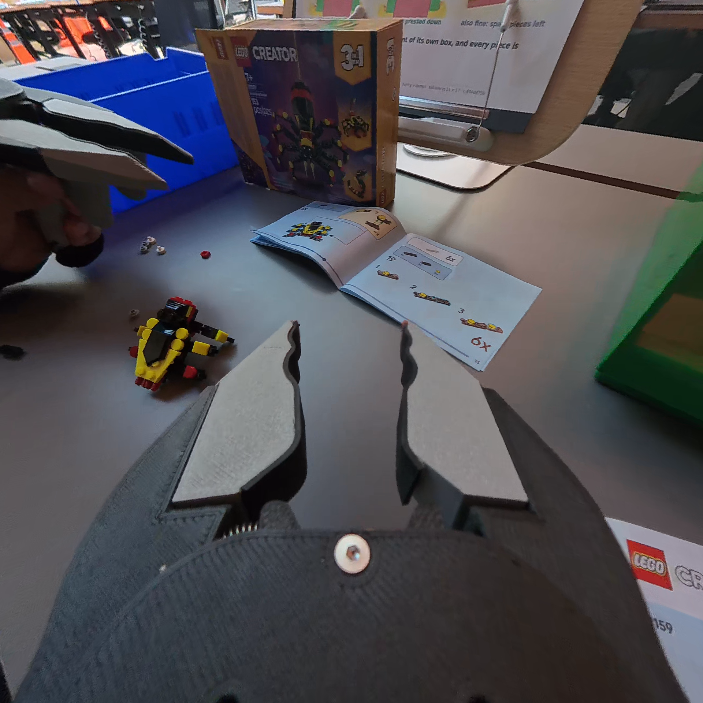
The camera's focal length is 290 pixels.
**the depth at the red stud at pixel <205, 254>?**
29.8 cm from the camera.

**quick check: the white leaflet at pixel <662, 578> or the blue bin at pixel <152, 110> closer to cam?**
Should be the white leaflet.

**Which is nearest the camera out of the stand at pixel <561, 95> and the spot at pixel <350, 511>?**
The spot at pixel <350, 511> sits closer.

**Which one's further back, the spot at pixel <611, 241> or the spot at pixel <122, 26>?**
My answer is the spot at pixel <122, 26>.

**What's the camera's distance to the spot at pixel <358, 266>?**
Looks like 26.9 cm.

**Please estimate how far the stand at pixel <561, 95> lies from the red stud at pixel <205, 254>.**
I'd say 34.0 cm.

